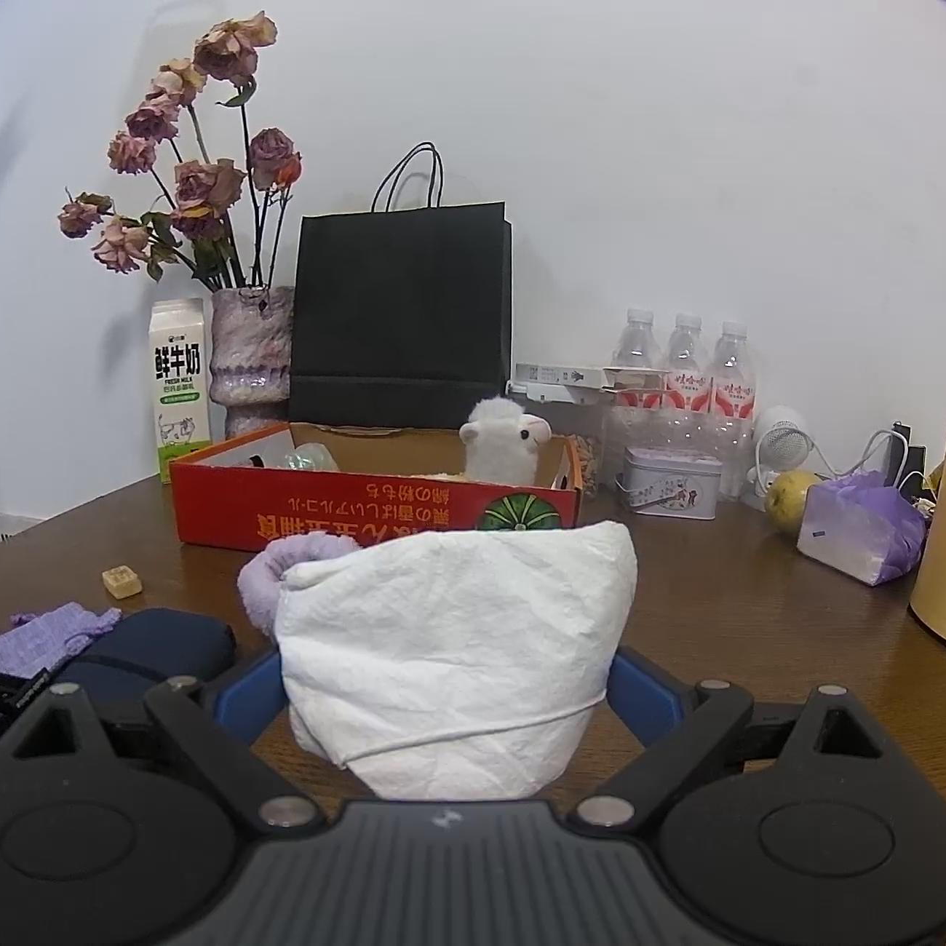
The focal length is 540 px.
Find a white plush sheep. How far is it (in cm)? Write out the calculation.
Location: (506, 444)
Edge pixels: (460, 429), (538, 457)
Size in the image = √((538 − 460)² + (457 − 429)²) = 83 px
Physical size ≈ 6.0 cm
Distance from the camera = focal length × physical size ÷ size in the image = 540 × 6.0 ÷ 83 = 39.0 cm
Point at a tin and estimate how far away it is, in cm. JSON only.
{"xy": [666, 492], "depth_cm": 53.2}
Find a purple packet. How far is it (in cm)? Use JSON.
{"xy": [863, 532], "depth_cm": 37.1}
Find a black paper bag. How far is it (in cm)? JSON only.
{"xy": [401, 321], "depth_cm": 56.3}
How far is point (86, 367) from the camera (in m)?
0.786
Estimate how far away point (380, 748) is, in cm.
12.1
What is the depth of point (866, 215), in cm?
48.3
